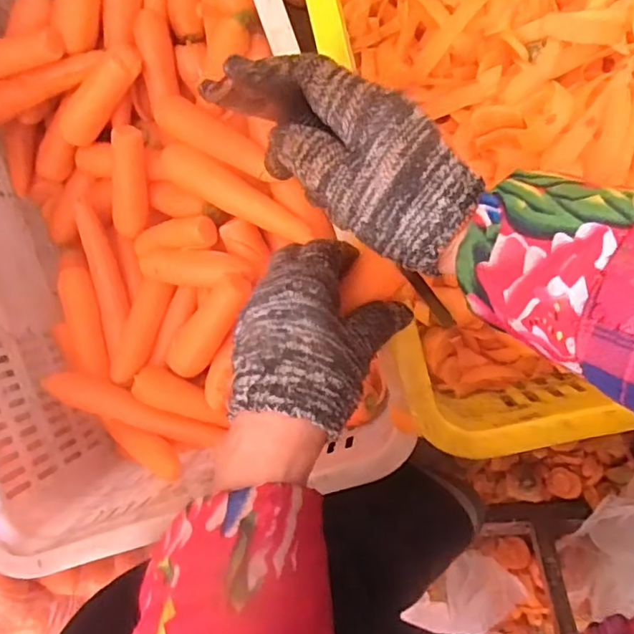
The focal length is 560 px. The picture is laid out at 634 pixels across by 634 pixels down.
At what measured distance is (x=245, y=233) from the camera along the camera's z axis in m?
0.53

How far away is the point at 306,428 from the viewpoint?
10.86 inches

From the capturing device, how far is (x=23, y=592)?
0.47 meters

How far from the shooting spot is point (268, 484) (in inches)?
10.33

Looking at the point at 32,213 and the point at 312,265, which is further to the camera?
the point at 32,213

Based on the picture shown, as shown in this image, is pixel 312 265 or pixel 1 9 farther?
pixel 1 9

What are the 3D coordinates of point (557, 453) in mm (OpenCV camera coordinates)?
(274, 155, 637)

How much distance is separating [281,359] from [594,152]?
0.27 m

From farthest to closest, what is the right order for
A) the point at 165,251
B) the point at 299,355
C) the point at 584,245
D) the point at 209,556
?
the point at 165,251 > the point at 299,355 > the point at 209,556 > the point at 584,245

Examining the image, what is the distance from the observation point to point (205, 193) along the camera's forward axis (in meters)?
0.53

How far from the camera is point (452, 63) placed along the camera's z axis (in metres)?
0.44

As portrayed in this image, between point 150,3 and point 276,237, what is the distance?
10.58 inches

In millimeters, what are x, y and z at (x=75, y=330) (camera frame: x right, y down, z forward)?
(-246, 14, 569)

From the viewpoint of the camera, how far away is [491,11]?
44.5cm

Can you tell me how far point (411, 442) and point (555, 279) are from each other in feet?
0.61

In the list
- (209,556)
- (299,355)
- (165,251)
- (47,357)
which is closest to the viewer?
(209,556)

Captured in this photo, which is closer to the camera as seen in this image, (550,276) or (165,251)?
(550,276)

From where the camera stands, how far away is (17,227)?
602 millimetres

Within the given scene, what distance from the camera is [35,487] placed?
19.53 inches

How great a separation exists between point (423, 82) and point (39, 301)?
445 millimetres

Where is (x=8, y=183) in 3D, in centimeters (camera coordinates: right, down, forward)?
(-34.1, -14.8, 61.7)

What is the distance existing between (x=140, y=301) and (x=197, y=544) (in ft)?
1.17

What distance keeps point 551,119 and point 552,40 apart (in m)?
0.08
